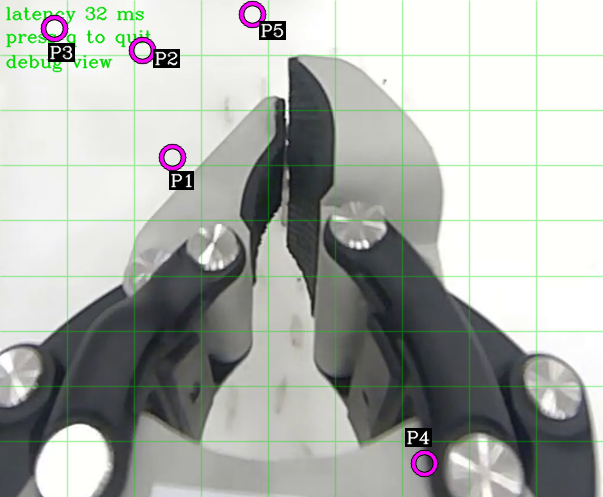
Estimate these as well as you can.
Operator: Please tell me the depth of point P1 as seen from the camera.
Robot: 20.5 cm
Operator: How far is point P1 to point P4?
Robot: 16.0 cm
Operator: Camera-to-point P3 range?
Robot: 21.4 cm
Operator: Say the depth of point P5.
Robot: 23.7 cm
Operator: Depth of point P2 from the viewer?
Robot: 21.9 cm
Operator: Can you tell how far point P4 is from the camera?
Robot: 6.8 cm
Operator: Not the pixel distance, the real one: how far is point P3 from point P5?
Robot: 8.9 cm
